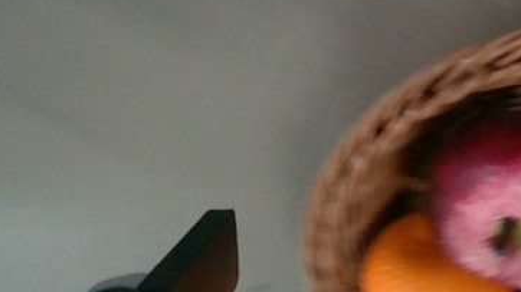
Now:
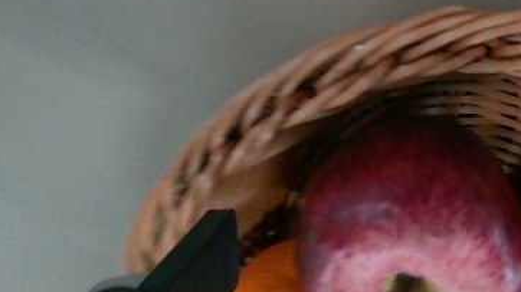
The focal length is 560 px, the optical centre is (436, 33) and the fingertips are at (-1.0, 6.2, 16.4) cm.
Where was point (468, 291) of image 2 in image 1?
out of view
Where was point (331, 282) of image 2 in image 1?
[455, 224]
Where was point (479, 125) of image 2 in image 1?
out of view
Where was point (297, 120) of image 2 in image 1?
[423, 114]
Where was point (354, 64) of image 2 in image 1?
[461, 72]
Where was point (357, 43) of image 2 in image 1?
[462, 57]
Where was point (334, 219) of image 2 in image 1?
[455, 179]
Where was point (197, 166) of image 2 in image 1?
[351, 152]
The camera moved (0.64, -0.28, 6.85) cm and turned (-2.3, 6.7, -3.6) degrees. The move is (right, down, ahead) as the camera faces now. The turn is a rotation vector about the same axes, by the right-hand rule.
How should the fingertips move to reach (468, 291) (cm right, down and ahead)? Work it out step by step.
Same point in image 1: out of view, so can't triangulate
Estimated depth ≈ 15.4 cm
Right of the camera = (x − centre x) × depth ÷ focal length = (468 − 436) × 15.4 ÷ 560 = 0.9 cm
Down from the camera = (y − centre y) × depth ÷ focal length = (291 − 33) × 15.4 ÷ 560 = 7.1 cm
Offset = (right, down, depth) − fingertips = (0.9, 7.1, 15.4) − (-1.0, 6.2, 16.4) = (1.9, 0.9, -1.0) cm
Is that point where the fingertips would close? yes
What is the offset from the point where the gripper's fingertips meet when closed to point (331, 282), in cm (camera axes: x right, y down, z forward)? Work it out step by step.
Same point in image 1: (455, 224)
Lens distortion: small
Corrected for the turn = (455, 224) rotated by (2.3, -6.7, 3.6) degrees = (378, 199)
Disparity in y = 199 − 282 = -83 px
Pixels from centre = 199 − 33 = 166 px
Depth = (focal length × move down − pixels from centre × move ahead) ÷ disparity = (560 × (-0.28) − 166 × 6.85) ÷ (-83) = (-156.8 − 1137.1) ÷ (-83) = -1293.9 ÷ (-83) = 15.6 cm
Right of the camera = (x − centre x) × depth ÷ focal length = (331 − 436) × 15.6 ÷ 560 = -2.9 cm
Down from the camera = (y − centre y) × depth ÷ focal length = (282 − 33) × 15.6 ÷ 560 = 6.9 cm
Offset = (right, down, depth) − fingertips = (-2.9, 6.9, 15.6) − (-1.0, 6.2, 16.4) = (-1.9, 0.7, -0.8) cm
Is that point where the fingertips would close? yes
